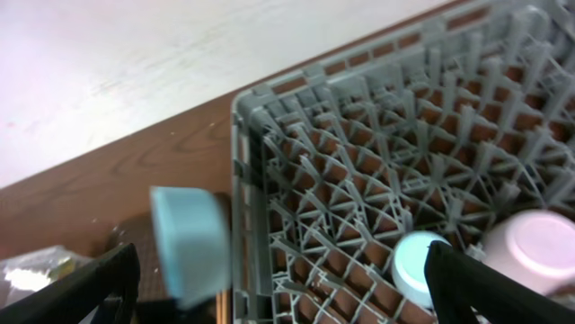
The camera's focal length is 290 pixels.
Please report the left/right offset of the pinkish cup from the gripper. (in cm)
21.4 cm to the right
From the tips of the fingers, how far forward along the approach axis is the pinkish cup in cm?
around 13.0 cm
